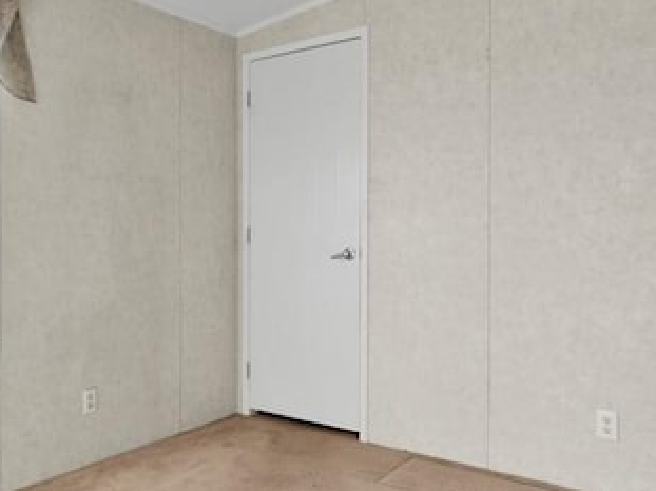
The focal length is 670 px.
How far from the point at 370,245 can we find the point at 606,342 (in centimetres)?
113

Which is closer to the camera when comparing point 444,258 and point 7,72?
point 7,72

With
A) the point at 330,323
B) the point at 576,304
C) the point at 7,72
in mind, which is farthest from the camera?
the point at 330,323

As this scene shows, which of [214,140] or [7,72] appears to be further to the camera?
[214,140]

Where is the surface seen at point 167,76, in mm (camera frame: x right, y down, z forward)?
(-843, -886, 3425)

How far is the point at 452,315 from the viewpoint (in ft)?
10.9

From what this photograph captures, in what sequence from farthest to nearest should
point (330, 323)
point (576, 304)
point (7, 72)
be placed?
point (330, 323) > point (576, 304) > point (7, 72)

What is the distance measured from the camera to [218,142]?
3811mm

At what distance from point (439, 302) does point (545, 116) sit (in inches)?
37.5

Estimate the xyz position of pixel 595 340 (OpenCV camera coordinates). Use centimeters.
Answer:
(108, 39, 304)

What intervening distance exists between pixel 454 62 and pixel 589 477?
1919 mm

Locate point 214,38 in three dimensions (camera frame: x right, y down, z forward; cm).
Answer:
(-66, -118, 378)

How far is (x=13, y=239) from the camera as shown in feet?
8.56

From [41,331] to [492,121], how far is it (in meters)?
2.24

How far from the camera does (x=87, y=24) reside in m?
2.95

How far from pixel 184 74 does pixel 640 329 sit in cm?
243

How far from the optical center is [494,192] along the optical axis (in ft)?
10.6

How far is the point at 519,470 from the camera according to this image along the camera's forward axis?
320 centimetres

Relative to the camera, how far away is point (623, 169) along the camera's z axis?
2.98 metres

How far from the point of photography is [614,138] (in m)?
2.99

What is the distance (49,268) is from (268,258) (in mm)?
1422

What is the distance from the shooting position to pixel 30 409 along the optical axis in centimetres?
271

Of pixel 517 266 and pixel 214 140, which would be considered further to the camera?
pixel 214 140
